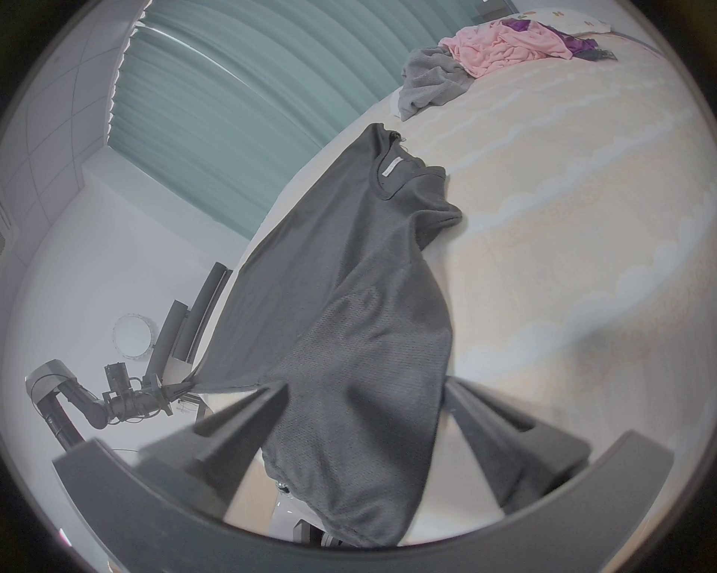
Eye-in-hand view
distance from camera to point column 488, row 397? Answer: Approx. 6.7 cm.
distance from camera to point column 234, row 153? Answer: Approx. 143.1 cm.
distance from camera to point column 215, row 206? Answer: Approx. 195.6 cm.
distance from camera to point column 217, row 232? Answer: Approx. 208.5 cm.
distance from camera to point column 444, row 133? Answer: Approx. 18.3 cm.
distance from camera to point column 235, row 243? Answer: Approx. 224.2 cm.
